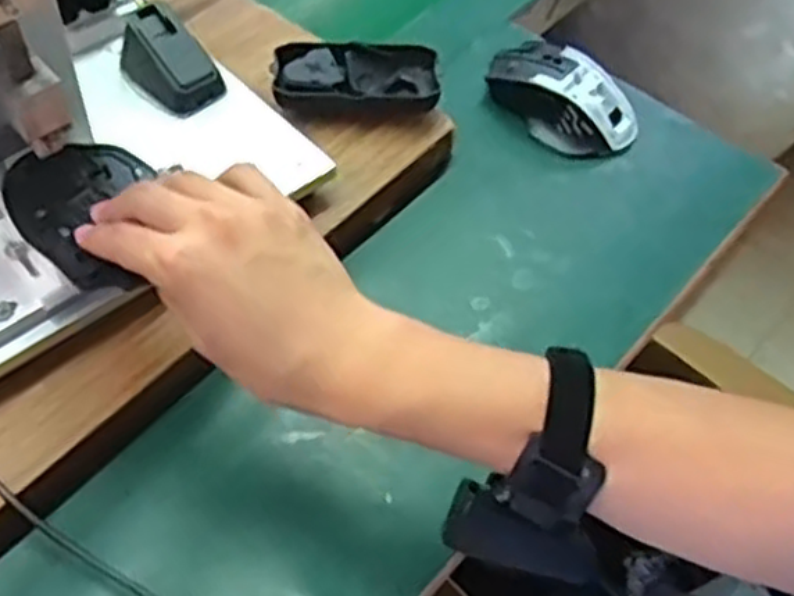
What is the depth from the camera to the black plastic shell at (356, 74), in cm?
62.6
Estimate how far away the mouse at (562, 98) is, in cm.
66.4
